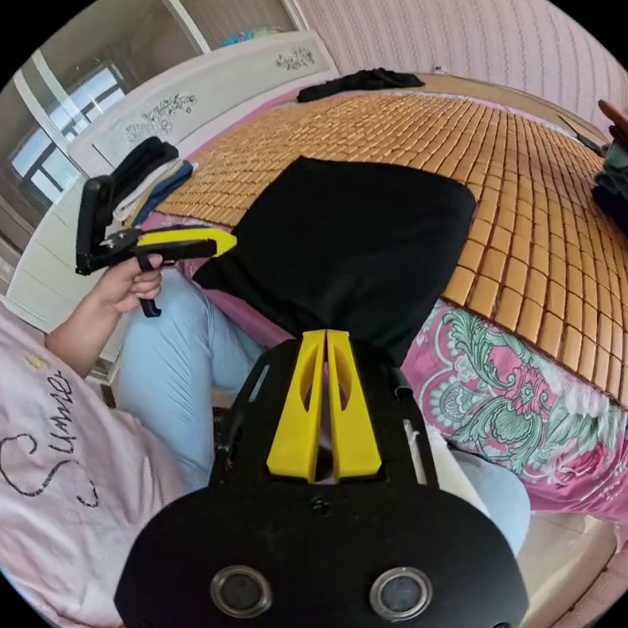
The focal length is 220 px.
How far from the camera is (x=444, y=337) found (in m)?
0.17

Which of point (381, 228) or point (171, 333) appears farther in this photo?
point (171, 333)

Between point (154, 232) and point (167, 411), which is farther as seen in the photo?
point (167, 411)

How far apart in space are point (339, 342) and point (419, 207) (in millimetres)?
212

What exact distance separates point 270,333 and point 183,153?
1.24 m

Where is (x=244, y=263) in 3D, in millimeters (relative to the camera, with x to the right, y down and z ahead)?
(-90, -66, 280)

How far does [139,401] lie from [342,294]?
0.38 meters

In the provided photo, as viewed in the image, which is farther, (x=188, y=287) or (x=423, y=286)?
(x=188, y=287)

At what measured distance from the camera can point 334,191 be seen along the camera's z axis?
0.941 feet

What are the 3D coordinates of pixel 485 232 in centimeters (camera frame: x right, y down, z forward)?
(19.2, -9.8, 20.0)

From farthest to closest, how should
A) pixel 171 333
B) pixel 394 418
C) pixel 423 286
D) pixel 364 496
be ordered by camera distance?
1. pixel 171 333
2. pixel 423 286
3. pixel 394 418
4. pixel 364 496

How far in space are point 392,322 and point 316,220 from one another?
0.539ft

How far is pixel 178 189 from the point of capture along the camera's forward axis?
63.3 cm

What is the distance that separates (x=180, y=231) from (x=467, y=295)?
1.014 feet

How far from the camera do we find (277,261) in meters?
0.26

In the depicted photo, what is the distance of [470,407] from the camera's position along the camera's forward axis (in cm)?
15.1

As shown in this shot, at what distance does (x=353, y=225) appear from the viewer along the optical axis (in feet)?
0.81

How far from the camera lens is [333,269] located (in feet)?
0.74

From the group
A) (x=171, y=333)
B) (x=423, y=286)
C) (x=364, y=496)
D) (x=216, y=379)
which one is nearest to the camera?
(x=364, y=496)

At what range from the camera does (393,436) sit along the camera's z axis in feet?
0.20

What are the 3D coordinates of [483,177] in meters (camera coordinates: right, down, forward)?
(0.251, -0.213, 0.243)

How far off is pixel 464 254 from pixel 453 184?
0.11 meters

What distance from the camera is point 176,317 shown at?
1.269 feet
